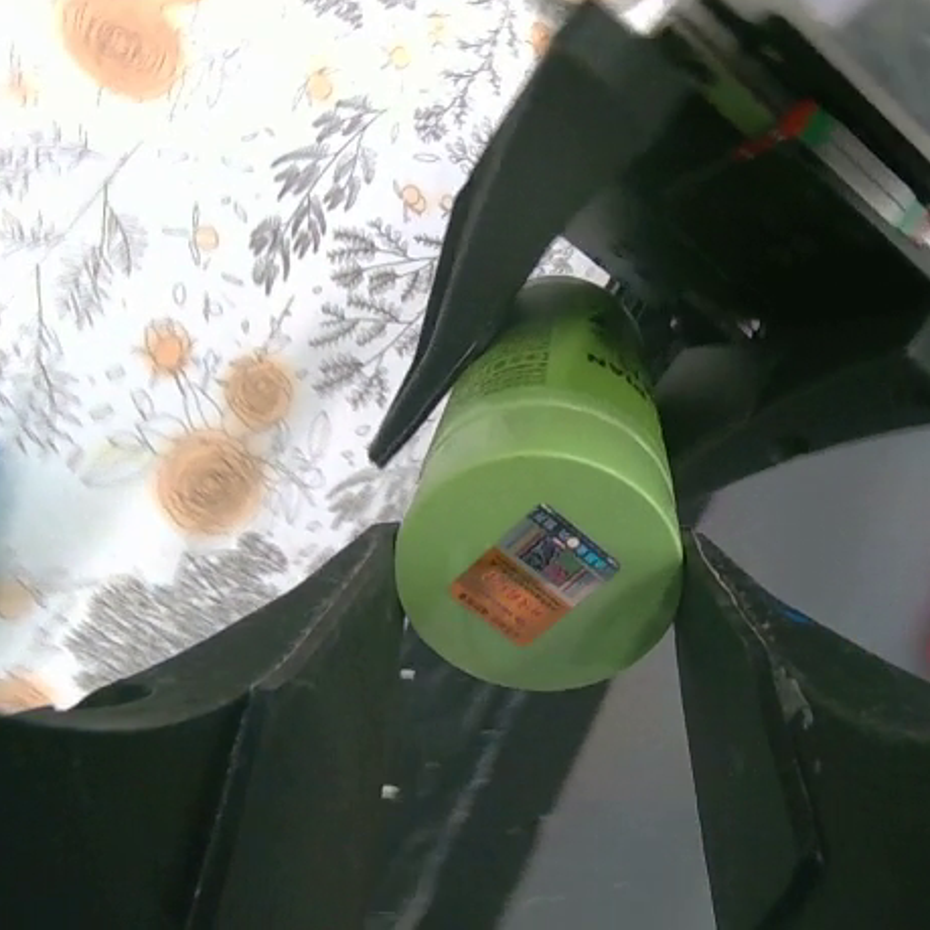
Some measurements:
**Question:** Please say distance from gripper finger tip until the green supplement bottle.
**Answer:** 0.019 m

